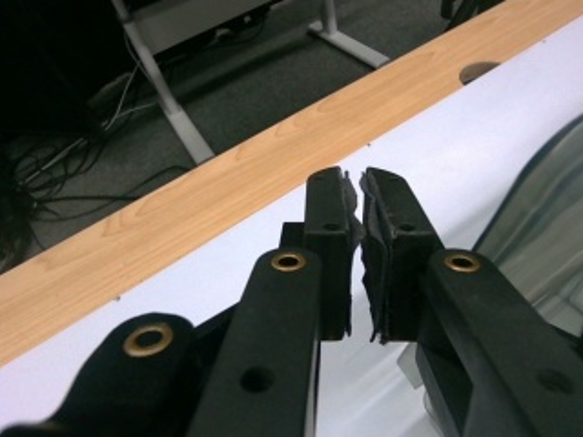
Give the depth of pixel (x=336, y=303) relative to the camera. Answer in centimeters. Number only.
8.8

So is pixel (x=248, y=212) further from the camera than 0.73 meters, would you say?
no

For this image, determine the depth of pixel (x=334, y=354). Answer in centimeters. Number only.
20.4

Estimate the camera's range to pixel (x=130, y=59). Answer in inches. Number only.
67.7

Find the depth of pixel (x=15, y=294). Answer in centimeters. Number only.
30.6

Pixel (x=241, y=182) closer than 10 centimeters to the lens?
no

